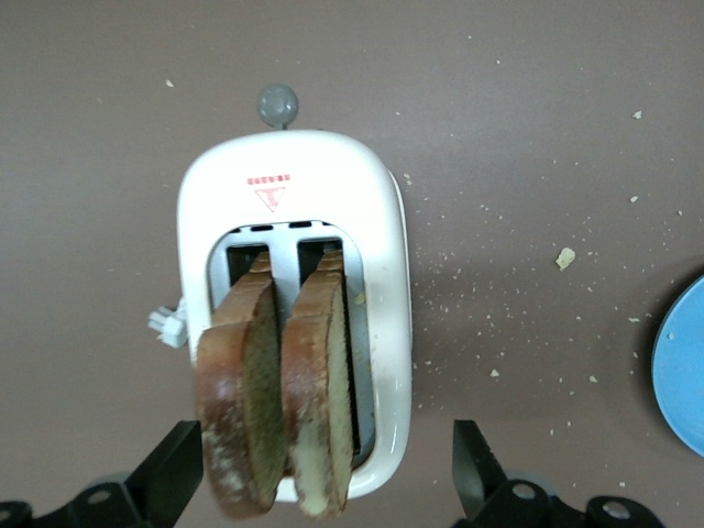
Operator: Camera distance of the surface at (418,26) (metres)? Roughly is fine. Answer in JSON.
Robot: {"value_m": 0.36}
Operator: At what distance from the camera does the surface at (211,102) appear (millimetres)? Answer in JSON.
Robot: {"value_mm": 385}
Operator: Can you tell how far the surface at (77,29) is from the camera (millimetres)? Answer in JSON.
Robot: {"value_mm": 386}
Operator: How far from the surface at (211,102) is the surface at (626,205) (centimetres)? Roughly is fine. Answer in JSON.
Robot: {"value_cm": 38}
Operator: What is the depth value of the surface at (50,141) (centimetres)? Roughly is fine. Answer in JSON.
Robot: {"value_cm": 40}
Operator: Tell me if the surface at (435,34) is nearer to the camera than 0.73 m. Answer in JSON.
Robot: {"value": true}
